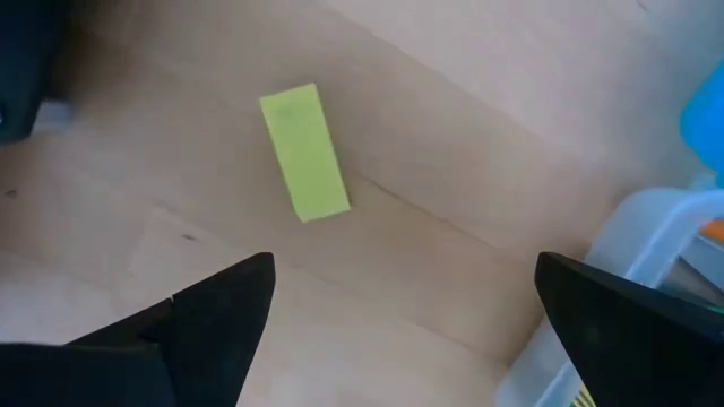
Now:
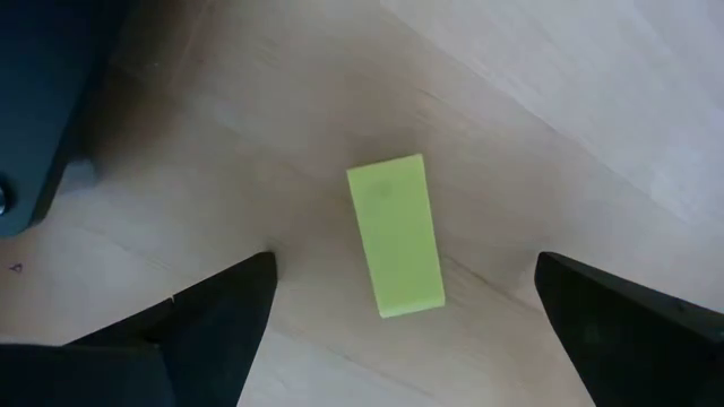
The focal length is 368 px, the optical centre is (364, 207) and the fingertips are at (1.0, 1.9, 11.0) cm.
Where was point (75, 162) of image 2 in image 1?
[50, 101]
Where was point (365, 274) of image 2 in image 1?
[284, 185]
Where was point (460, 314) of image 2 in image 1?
[366, 218]
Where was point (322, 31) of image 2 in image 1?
out of view
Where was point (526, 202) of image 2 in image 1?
[407, 122]
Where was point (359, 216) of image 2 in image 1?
[273, 136]
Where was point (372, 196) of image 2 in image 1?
[281, 119]
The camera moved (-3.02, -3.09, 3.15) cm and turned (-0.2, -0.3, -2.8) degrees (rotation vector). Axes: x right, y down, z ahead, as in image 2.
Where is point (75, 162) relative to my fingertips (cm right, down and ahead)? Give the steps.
Same point in image 1: (50, 101)
Lens distortion: small
With the camera's turn undone = (50, 101) rotated by (0.2, 0.3, 2.8) degrees = (59, 85)
Disparity in y = 85 - 162 = -77 px
Pixels from centre = 85 - 207 = -122 px
Depth = (focal length × move down - pixels from centre × move ahead) / disparity = (368 × (-3.09) - (-122) × 3.15) / (-77) = (-1137.12 - (-384.3)) / (-77) = -752.82 / (-77) = 9.8 cm
Right of the camera ≈ -7.9 cm
Down from the camera ≈ -1.2 cm
Offset = (right, down, depth) - fingertips = (-7.9, -1.2, 9.8) - (1.0, 1.9, 11.0) = (-8.9, -3.1, -1.2) cm
Between the fingers? no
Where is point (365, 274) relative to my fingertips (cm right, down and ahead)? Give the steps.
Same point in image 1: (284, 185)
Lens distortion: small
With the camera's turn undone = (284, 185) rotated by (0.2, 0.3, 2.8) degrees = (287, 180)
Disparity in y = 180 - 274 = -94 px
Pixels from centre = 180 - 207 = -27 px
Depth = (focal length × move down - pixels from centre × move ahead) / disparity = (368 × (-3.09) - (-27) × 3.15) / (-94) = (-1137.12 - (-85.05)) / (-94) = -1052.07 / (-94) = 11.2 cm
Right of the camera = (x - centre x) × depth / focal length = (365 - 364) × 11.2 / 368 = 0.0 cm
Down from the camera = (y - centre y) × depth / focal length = (274 - 207) × 11.2 / 368 = 2.0 cm
Offset = (right, down, depth) - fingertips = (0.0, 2.0, 11.2) - (1.0, 1.9, 11.0) = (-1.0, 0.1, 0.2) cm
Between the fingers? yes
